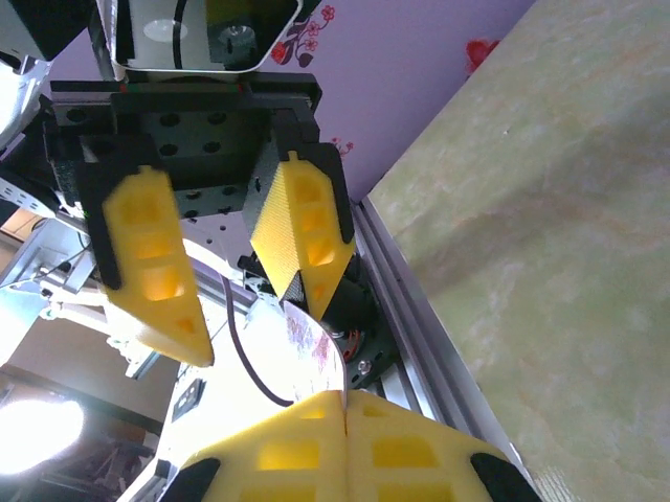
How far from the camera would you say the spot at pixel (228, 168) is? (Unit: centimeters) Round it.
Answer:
18
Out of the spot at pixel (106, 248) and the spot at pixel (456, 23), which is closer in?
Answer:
spot at pixel (106, 248)
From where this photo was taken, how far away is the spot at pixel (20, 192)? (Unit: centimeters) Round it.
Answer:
38
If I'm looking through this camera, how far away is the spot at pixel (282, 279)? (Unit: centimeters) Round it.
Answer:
16
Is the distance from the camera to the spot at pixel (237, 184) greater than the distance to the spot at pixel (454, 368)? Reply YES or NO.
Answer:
NO.
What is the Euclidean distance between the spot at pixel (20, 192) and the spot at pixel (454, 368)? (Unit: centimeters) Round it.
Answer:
42
